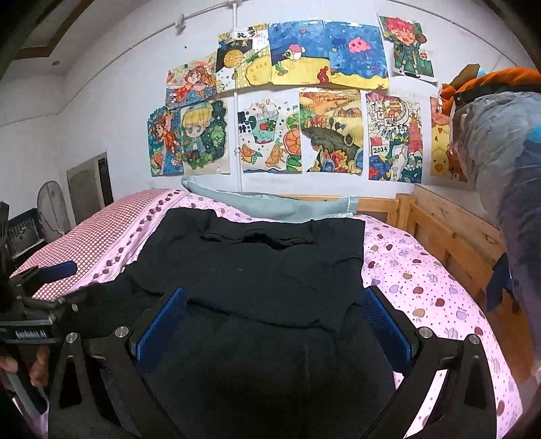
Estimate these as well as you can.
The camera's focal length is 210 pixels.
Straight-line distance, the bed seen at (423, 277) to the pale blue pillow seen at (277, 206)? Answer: I get 55.9 centimetres.
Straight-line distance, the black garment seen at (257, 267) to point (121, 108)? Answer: I get 135.1 centimetres.
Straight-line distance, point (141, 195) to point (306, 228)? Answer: I get 51.5 centimetres.
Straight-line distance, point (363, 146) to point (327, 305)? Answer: I get 69.1 centimetres.
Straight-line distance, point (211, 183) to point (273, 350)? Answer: I get 85.0 centimetres.
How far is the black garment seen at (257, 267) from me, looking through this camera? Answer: The depth is 32.4 centimetres.
